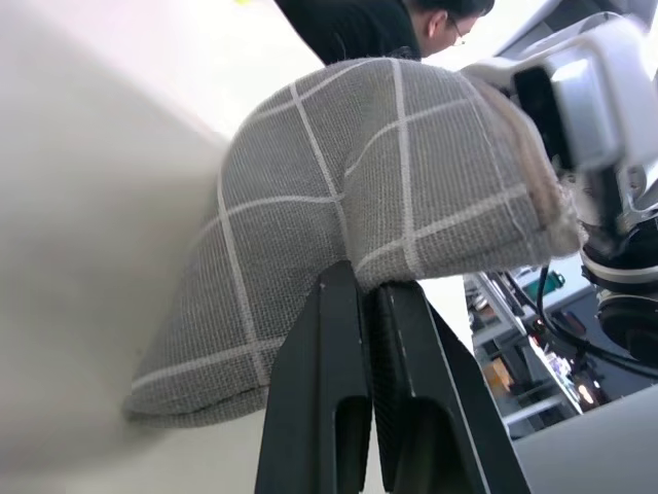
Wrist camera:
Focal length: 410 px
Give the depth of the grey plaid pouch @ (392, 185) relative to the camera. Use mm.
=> 89 mm
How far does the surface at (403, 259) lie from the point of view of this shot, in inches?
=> 3.1 in
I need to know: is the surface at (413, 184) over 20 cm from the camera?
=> No
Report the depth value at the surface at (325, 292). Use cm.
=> 7.4 cm
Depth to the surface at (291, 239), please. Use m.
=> 0.109 m
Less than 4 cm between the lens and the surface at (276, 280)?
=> No
